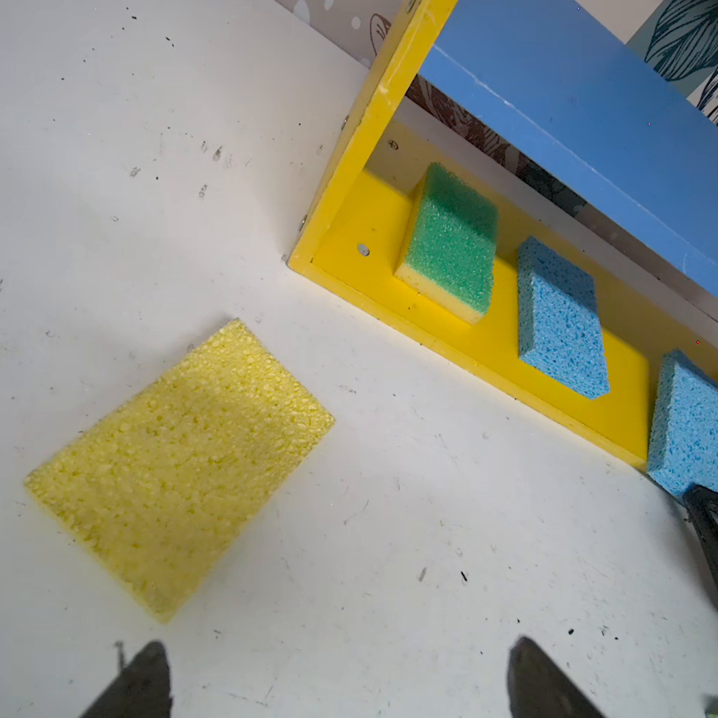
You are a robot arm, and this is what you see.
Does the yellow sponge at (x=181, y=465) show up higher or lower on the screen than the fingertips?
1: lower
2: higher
2: higher
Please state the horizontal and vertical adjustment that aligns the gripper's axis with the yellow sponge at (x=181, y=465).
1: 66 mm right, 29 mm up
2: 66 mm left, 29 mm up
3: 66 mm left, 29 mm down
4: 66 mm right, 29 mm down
3: 66 mm left, 29 mm down
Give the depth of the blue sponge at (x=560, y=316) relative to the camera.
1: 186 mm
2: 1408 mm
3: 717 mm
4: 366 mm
4: 366 mm
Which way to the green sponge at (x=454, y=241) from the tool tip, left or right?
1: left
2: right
2: right
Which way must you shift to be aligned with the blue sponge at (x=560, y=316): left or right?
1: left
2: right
2: right
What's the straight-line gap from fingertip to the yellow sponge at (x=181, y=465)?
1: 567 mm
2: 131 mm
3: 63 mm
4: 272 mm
2: 131 mm
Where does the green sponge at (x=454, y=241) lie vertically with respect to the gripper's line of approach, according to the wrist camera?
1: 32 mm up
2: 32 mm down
1: 32 mm up
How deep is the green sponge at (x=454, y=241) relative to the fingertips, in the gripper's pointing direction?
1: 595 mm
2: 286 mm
2: 286 mm
